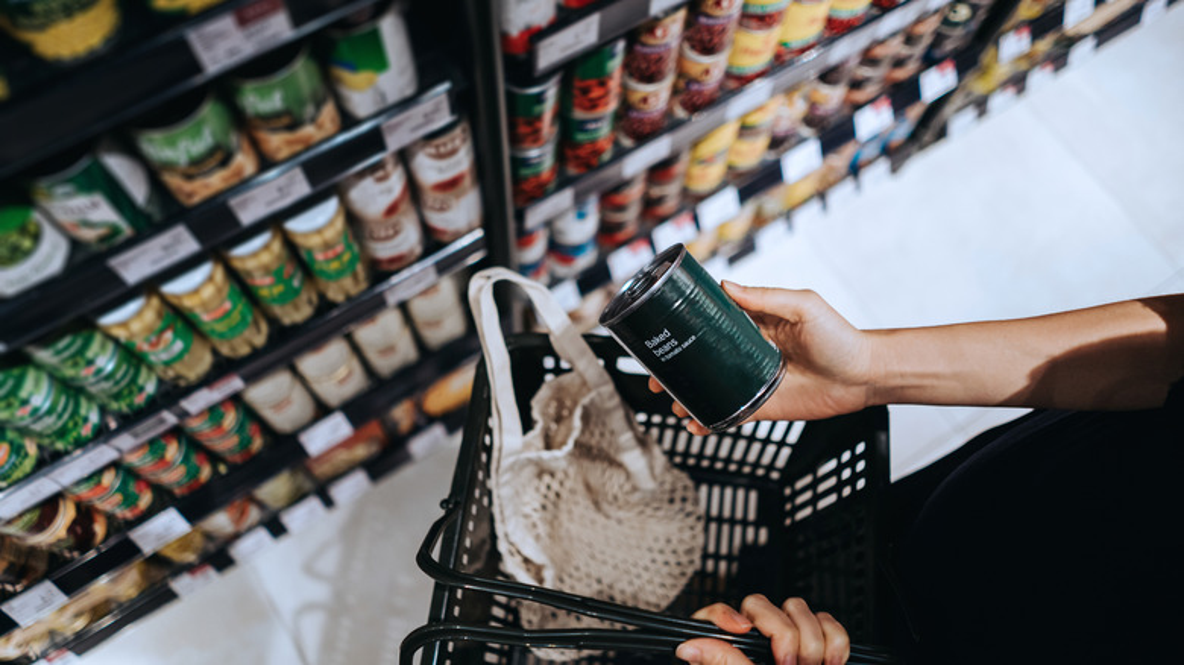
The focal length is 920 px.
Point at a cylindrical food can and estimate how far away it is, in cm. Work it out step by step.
Position in the image: (694, 340)
Edge pixels: (633, 277), (759, 407)
Span in pixels = sqrt((759 - 633)**2 + (407 - 277)**2) = 181 px
True span ~ 11.2 cm
Distance from the camera = focal length * true span / span in pixels = 920 * 11.2 / 181 = 56.9 cm
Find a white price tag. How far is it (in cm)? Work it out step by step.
Position in the image: (154, 255)
Edge pixels: (116, 272), (196, 239)
Span in pixels = sqrt((196 - 116)**2 + (272 - 239)**2) = 87 px
True span ~ 6.0 cm
Distance from the camera = focal length * true span / span in pixels = 920 * 6.0 / 87 = 63.4 cm
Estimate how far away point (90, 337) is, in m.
0.668
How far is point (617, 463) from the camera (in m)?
0.767
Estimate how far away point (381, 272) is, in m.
0.850
